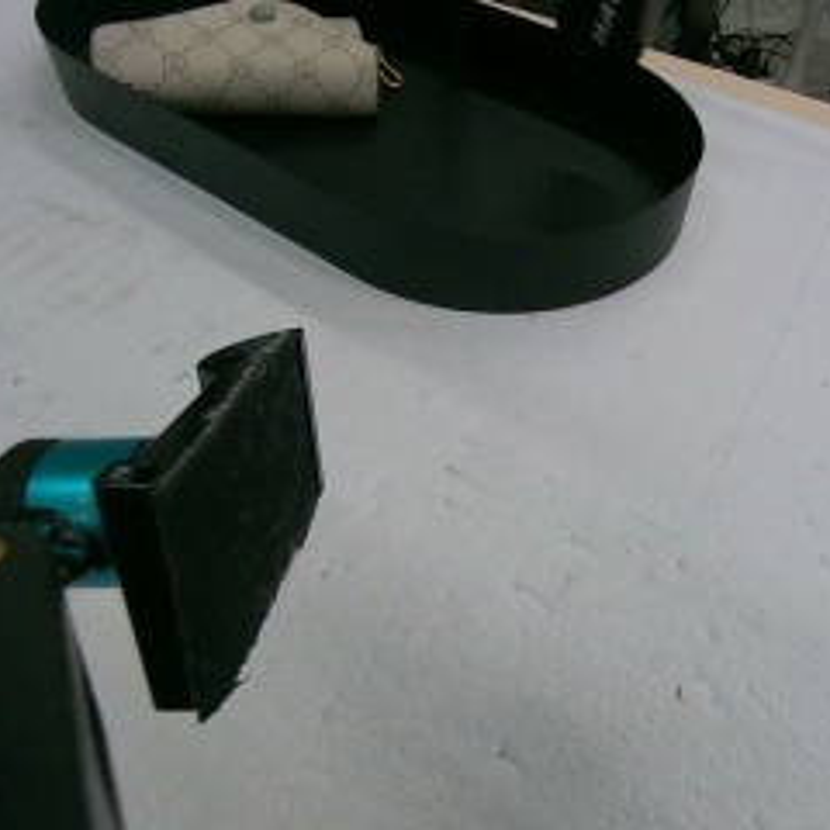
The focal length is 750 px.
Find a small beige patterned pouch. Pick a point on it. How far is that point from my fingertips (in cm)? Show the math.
Where the fingertips would meet: at (587, 458), depth ≈ 11.2 cm
Small beige patterned pouch: at (236, 67), depth ≈ 29.3 cm
Forward = object depth − fingertip depth = 29.3 − 11.2 = 18.1 cm
Right of the fingertips ≈ -12.3 cm
Down from the fingertips ≈ -14.3 cm
Total distance = √(forward² + right² + down²) = √(18.1² + (-12.3)² + (-14.3)²) = 26.1 cm
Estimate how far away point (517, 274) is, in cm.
23.4
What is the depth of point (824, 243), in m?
0.289
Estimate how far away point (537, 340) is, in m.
0.239
